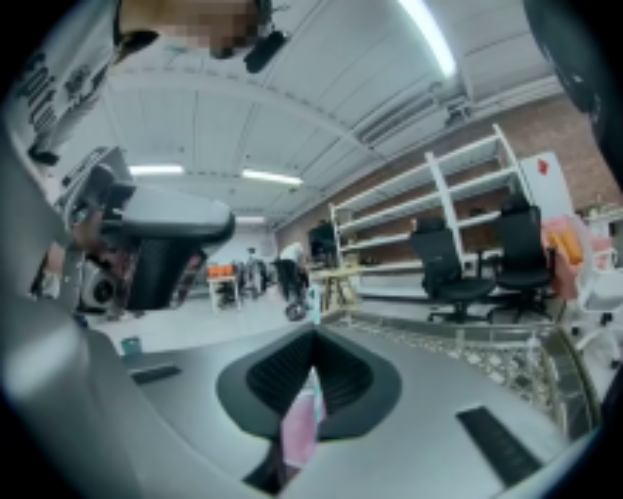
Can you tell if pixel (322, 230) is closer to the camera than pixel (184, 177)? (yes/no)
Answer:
no
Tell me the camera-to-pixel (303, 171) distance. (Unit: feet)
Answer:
9.5 feet
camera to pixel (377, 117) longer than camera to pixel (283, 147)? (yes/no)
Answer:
no
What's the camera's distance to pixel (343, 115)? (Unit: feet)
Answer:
5.4 feet
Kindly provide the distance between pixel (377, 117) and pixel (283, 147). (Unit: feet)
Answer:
4.9 feet
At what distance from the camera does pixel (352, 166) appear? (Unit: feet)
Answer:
9.4 feet
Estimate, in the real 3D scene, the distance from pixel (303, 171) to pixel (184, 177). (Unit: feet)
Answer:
7.5 feet
